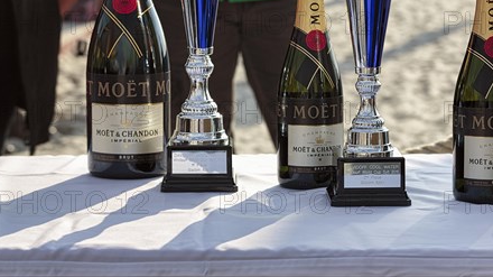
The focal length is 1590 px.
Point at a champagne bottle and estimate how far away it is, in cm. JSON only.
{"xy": [127, 65], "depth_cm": 209.9}
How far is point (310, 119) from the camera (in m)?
2.045
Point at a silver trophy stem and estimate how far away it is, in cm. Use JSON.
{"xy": [200, 104], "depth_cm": 205.1}
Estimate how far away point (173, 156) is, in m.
2.038
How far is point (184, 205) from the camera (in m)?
1.991
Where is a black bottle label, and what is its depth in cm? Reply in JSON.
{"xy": [490, 142], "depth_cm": 199.3}
